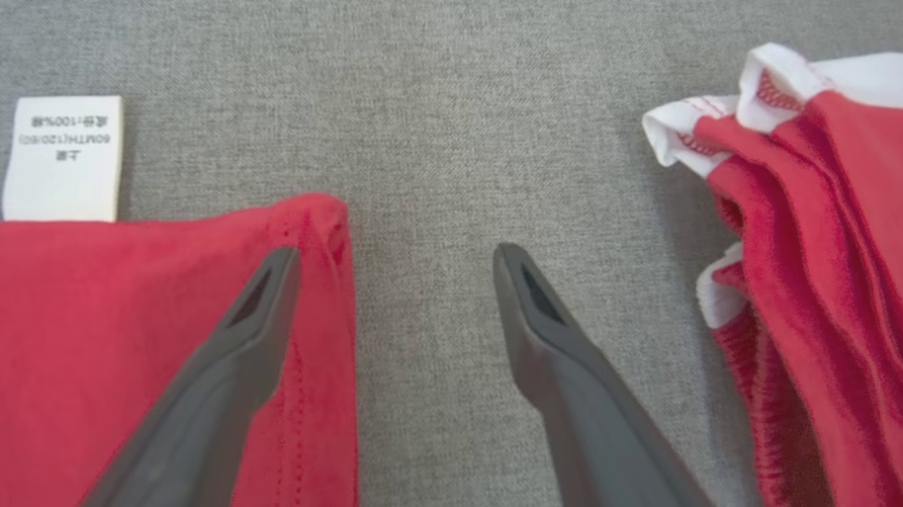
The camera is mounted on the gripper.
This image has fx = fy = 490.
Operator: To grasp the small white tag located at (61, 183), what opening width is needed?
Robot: Approximately 1 inch.
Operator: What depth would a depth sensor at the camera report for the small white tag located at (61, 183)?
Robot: Around 5 inches.
